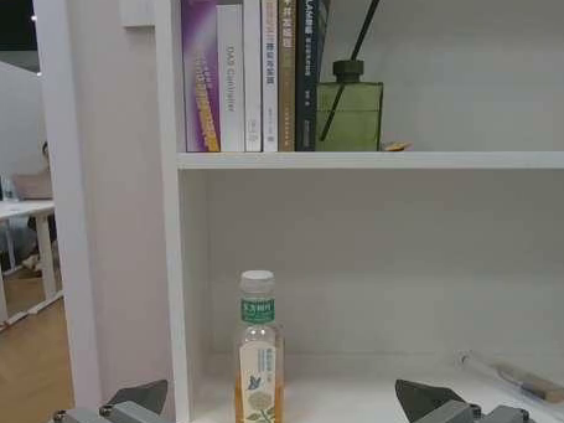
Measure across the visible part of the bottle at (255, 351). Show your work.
Real span ~ 5.7 cm
Edge pixels: (236, 351), (283, 351)
Span in the image = 283 - 236 = 47 px
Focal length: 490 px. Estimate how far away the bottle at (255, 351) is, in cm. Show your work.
Distance = focal length * real span / span in the image = 490 * 5.7 / 47 = 59.4 cm
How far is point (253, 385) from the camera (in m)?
0.594
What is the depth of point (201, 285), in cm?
74.8
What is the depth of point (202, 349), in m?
0.752
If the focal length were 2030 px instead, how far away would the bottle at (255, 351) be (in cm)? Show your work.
Distance = focal length * real span / span in the image = 2030 * 5.7 / 47 = 246.2 cm
